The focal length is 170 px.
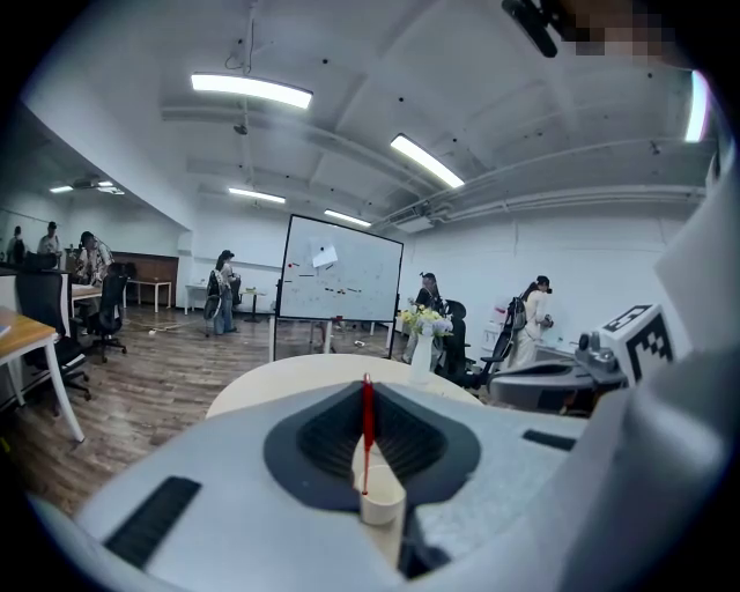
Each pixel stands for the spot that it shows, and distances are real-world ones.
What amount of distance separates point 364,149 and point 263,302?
178.05 inches

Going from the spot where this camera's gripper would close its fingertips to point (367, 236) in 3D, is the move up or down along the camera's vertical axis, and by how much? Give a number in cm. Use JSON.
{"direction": "up", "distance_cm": 65.1}

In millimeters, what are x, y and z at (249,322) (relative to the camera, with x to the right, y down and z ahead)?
(-2888, 646, 3733)

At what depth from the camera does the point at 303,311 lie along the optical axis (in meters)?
1.462

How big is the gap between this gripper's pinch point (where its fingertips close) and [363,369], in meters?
0.811

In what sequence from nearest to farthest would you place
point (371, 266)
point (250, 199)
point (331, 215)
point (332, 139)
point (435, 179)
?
1. point (371, 266)
2. point (332, 139)
3. point (435, 179)
4. point (250, 199)
5. point (331, 215)

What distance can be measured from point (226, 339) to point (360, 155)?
4.022m

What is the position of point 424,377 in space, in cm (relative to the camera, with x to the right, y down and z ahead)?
(27.1, 39.0, 75.7)

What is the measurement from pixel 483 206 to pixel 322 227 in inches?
110.42

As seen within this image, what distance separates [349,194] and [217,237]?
12.188 feet

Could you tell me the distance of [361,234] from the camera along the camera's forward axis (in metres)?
1.666

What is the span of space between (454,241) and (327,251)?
3.300 meters

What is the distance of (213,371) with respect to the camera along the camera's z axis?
1.512 m

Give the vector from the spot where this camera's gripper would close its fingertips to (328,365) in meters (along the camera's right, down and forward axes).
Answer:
(-0.203, 0.302, 0.718)

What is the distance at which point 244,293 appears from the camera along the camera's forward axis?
12.552 ft

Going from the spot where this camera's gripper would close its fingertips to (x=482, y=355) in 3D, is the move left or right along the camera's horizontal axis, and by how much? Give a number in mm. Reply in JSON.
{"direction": "right", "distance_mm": 2096}

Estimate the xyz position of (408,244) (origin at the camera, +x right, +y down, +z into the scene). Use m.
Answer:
(1.222, -1.526, 4.986)

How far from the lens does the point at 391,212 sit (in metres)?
4.885

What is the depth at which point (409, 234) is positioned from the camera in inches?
197.41

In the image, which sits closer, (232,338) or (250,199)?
(232,338)

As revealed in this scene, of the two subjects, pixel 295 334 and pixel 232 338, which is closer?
pixel 232 338

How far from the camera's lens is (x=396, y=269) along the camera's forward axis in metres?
1.876

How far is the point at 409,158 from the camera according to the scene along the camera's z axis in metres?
2.715

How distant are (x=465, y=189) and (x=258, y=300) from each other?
226.79 inches

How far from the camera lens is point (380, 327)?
201.78 inches

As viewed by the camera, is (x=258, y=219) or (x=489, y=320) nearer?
(x=489, y=320)

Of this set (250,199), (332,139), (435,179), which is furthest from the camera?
(250,199)
